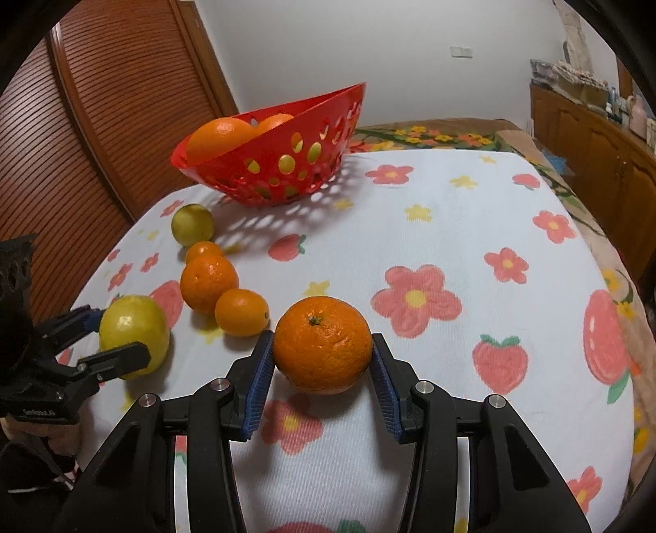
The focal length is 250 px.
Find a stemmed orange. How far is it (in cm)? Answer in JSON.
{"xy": [322, 344], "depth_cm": 9.5}
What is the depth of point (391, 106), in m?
1.640
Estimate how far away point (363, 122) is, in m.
1.804
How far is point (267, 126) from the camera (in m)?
0.282
